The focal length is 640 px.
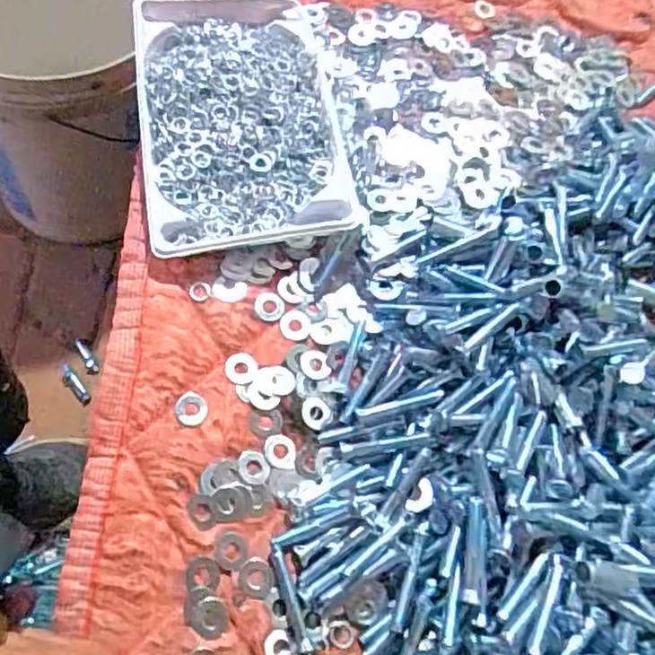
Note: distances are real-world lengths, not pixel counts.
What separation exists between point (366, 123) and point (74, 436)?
0.563 meters

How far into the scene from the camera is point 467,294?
0.453 meters

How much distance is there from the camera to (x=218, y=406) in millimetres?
432

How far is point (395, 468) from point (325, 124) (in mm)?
264

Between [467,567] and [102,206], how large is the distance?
613 mm

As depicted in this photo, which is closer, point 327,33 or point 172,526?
point 172,526

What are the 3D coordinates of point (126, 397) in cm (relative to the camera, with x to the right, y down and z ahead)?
(-13.6, 4.6, 41.6)

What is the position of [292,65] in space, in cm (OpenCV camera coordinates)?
(-3.1, -21.6, 51.1)

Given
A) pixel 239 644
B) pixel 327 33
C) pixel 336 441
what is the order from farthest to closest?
pixel 327 33
pixel 336 441
pixel 239 644

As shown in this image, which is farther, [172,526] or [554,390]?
[554,390]

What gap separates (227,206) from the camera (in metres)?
0.462

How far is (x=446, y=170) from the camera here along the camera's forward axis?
1.639 feet

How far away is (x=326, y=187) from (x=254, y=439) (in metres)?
0.192

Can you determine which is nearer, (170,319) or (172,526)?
(172,526)

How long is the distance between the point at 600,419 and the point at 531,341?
6.6 cm

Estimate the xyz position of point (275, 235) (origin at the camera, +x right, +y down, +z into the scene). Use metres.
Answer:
(-0.039, -0.067, 0.453)

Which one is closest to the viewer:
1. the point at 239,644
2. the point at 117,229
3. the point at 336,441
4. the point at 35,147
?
the point at 239,644

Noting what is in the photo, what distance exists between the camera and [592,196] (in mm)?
505

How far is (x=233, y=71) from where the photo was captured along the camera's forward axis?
1.591 ft

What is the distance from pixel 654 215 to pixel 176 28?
1.310ft

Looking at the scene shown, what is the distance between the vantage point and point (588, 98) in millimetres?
568

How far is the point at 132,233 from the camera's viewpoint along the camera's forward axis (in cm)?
45.8

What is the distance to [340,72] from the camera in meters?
0.537
